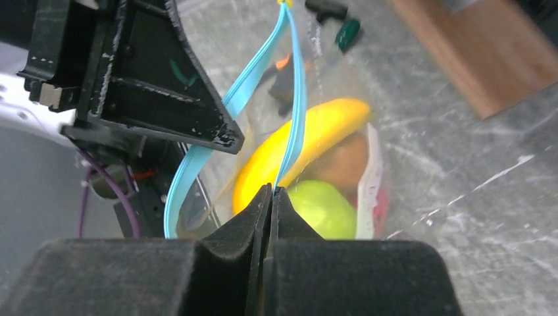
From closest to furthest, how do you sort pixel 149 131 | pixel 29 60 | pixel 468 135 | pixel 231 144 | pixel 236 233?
pixel 236 233 < pixel 29 60 < pixel 149 131 < pixel 231 144 < pixel 468 135

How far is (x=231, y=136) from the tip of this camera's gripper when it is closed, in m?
0.050

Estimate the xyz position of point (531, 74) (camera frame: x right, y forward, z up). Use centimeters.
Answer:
(36.4, 41.5, 12.0)

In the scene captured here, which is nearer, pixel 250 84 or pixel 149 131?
pixel 149 131

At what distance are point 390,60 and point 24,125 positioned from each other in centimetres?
48.5

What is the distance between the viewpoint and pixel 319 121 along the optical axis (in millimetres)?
211

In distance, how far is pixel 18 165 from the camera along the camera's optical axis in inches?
18.22

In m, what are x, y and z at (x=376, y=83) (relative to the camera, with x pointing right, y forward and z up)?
(0.145, 0.446, 0.114)

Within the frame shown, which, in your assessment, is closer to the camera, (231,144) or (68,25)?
(68,25)

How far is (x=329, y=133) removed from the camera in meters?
0.213

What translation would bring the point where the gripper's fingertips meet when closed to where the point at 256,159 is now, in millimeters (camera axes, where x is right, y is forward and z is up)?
(-15, 65, 16)

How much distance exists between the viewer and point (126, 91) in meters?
0.145

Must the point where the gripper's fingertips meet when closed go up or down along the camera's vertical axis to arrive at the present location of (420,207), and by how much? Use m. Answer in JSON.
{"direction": "down", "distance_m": 0.051}

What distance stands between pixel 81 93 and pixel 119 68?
0.068 feet

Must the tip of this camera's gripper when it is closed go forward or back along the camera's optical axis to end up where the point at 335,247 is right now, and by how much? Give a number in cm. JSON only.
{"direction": "back", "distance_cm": 11.6}

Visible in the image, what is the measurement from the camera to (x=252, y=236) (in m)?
0.083

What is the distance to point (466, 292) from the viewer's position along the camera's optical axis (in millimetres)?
352

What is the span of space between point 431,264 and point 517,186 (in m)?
0.461

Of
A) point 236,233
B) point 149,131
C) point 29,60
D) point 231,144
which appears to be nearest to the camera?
point 236,233

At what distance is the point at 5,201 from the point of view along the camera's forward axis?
446mm

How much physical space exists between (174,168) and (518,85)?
0.523 metres

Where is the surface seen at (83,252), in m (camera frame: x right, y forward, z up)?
(-0.023, 0.033, -0.011)

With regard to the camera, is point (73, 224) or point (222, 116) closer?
point (222, 116)

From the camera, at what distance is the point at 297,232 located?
0.283 ft

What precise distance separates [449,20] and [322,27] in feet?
0.661

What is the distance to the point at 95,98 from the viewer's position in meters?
0.134

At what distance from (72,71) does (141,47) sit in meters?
0.033
